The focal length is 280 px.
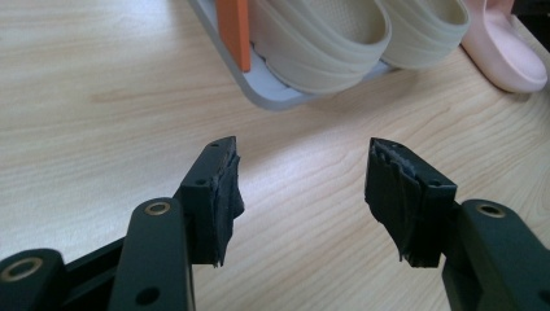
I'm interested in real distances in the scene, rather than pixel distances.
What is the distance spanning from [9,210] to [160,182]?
0.067 meters

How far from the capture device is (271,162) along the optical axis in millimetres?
192

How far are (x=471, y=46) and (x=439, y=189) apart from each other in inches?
15.14

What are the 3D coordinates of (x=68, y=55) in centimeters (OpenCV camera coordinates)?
(-13.0, -6.3, 17.5)

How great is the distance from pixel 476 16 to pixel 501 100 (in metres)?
0.114

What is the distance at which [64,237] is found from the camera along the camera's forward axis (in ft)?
0.443

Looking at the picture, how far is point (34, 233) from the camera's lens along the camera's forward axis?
0.432 ft

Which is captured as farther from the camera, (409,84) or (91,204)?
(409,84)

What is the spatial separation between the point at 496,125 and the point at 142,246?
37.7cm

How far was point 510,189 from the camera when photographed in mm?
271

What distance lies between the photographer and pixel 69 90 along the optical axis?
0.166 metres

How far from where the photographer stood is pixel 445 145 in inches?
10.46

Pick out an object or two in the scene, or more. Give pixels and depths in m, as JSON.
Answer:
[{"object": "orange post", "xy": [234, 33], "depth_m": 0.192}]

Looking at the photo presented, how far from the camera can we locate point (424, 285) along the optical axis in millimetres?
193

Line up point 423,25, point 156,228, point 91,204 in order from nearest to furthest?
point 156,228 < point 91,204 < point 423,25

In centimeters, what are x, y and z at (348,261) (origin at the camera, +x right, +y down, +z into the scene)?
(4.7, 6.8, 18.1)

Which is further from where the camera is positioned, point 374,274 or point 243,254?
point 374,274

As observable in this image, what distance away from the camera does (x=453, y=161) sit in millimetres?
260
